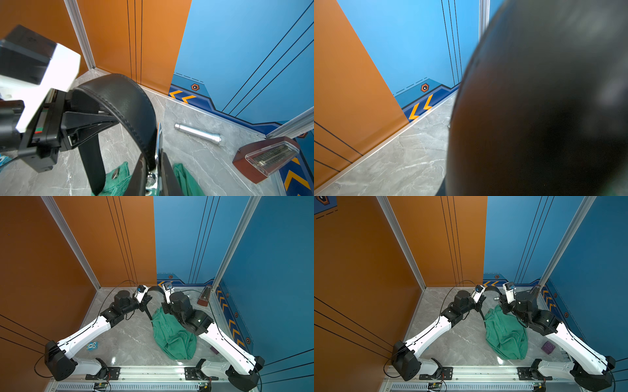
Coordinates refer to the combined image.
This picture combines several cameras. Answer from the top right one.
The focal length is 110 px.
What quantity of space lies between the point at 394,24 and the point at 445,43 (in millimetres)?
223

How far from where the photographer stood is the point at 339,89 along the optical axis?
13.04 inches

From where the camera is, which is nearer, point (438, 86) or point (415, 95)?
point (415, 95)

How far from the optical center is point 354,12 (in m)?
0.299

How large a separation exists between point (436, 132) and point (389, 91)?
246 millimetres

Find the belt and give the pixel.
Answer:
(534, 101)

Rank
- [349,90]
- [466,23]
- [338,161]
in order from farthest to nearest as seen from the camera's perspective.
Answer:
[466,23] → [338,161] → [349,90]

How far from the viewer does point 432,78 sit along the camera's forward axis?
22.49 inches

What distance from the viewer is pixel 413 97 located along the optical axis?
1.726 ft

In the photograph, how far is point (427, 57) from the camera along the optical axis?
506 millimetres

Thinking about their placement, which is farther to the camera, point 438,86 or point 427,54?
point 438,86

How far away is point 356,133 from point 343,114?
0.084 meters

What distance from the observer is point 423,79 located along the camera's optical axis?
0.531 m

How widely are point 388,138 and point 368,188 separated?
0.558ft

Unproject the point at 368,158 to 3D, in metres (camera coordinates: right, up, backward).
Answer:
(-0.379, -0.226, -0.422)

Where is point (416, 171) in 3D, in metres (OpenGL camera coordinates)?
(-0.176, -0.246, -0.381)

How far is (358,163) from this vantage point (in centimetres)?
41.3

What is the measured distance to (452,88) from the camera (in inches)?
27.92
